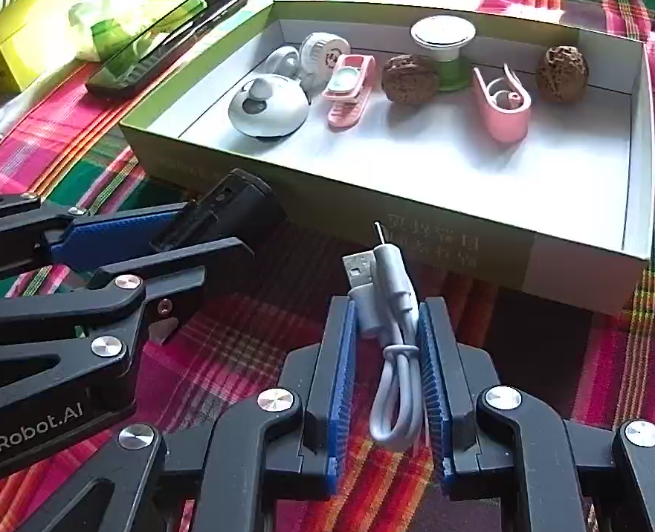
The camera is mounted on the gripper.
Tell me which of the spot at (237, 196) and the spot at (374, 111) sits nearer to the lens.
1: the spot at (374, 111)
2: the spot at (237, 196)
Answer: 2: the spot at (237, 196)
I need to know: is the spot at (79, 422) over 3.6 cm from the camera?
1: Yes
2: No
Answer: 1: Yes
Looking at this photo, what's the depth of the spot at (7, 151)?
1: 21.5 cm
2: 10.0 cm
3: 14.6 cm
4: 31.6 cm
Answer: 4: 31.6 cm
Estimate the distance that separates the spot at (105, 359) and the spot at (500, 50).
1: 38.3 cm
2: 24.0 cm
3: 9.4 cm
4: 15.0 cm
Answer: 2: 24.0 cm
